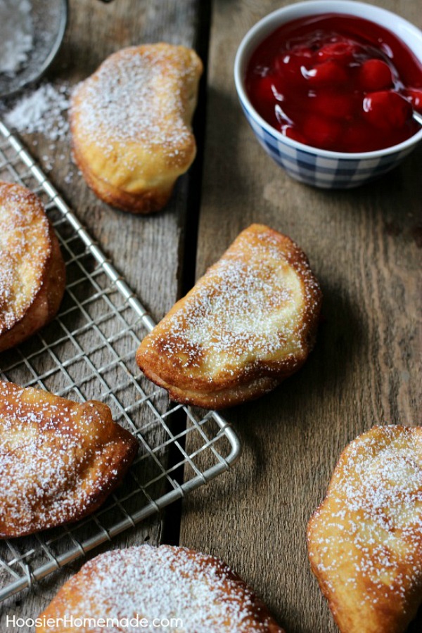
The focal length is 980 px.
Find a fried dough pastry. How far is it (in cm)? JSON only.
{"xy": [238, 324], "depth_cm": 48.2}
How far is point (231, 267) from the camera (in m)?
0.501
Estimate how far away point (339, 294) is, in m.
0.528
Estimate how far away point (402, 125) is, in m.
0.504
